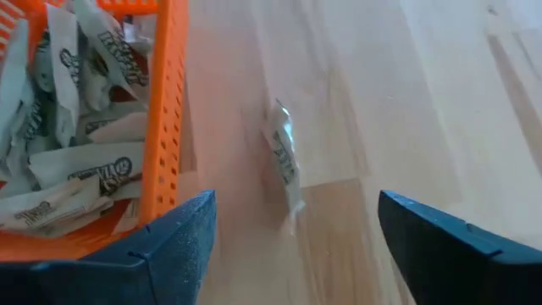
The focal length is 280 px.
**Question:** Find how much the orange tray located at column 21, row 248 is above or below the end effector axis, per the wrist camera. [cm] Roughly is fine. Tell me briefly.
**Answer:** The orange tray is 3 centimetres down.

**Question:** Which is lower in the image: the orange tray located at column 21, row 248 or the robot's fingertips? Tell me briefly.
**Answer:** In the image, the orange tray located at column 21, row 248 appears lower than the robot's fingertips.

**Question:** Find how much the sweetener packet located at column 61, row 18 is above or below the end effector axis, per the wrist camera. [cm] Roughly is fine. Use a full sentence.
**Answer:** The sweetener packet located at column 61, row 18 is 7 centimetres up.

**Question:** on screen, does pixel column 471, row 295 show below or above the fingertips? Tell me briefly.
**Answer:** In the photo, pixel column 471, row 295 is below the fingertips.

